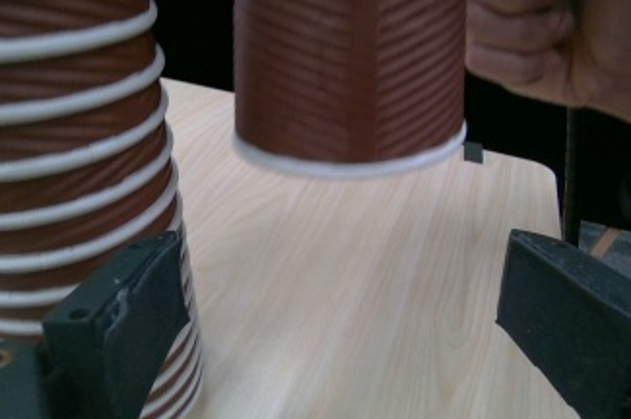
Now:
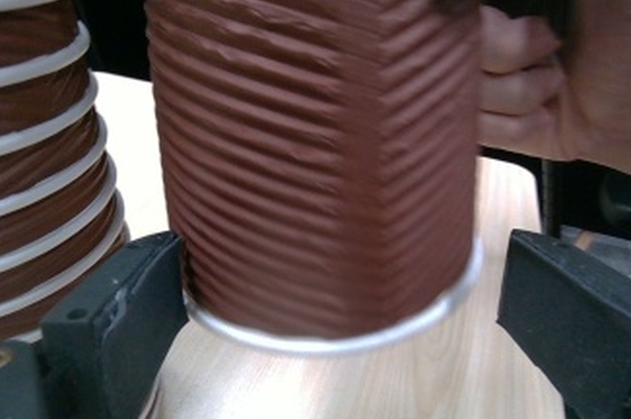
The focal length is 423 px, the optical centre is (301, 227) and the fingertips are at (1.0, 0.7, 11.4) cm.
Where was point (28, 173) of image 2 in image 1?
[118, 171]
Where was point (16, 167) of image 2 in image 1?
[109, 167]
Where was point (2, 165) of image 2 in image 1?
[101, 166]
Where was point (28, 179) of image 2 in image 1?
[118, 176]
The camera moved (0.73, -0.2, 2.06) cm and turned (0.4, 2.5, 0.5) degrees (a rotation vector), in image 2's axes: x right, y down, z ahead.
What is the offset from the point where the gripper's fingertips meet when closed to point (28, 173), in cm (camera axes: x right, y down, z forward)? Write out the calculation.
In image 1: (118, 171)
Lens distortion: small
Corrected for the turn = (118, 171) rotated by (-0.4, -2.5, -0.5) degrees = (95, 175)
Parallax in x = 95 - 28 = 67 px
Pixels from centre = 95 - 301 = -206 px
Depth = (focal length * move right - pixels from centre * move ahead) / parallax = (423 * 0.73 - (-206) * 2.06) / 67 = (308.79 - (-424.36)) / 67 = 733.15 / 67 = 10.9 cm
Right of the camera = (x - centre x) * depth / focal length = (28 - 301) * 10.9 / 423 = -7.0 cm
Down from the camera = (y - centre y) * depth / focal length = (173 - 227) * 10.9 / 423 = -1.4 cm
Offset = (right, down, depth) - fingertips = (-7.0, -1.4, 10.9) - (1.0, 0.7, 11.4) = (-8.0, -2.1, -0.5) cm
Would the fingertips close on that exact spot? no
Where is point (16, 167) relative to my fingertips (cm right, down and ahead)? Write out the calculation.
In image 1: (109, 167)
Lens distortion: small
Corrected for the turn = (109, 167) rotated by (-0.4, -2.5, -0.5) degrees = (86, 171)
Parallax in x = 86 - 16 = 70 px
Pixels from centre = 86 - 301 = -215 px
Depth = (focal length * move right - pixels from centre * move ahead) / parallax = (423 * 0.73 - (-215) * 2.06) / 70 = (308.79 - (-442.9)) / 70 = 751.69 / 70 = 10.7 cm
Right of the camera = (x - centre x) * depth / focal length = (16 - 301) * 10.7 / 423 = -7.2 cm
Down from the camera = (y - centre y) * depth / focal length = (167 - 227) * 10.7 / 423 = -1.5 cm
Offset = (right, down, depth) - fingertips = (-7.2, -1.5, 10.7) - (1.0, 0.7, 11.4) = (-8.2, -2.2, -0.7) cm
Would the fingertips close on that exact spot? no
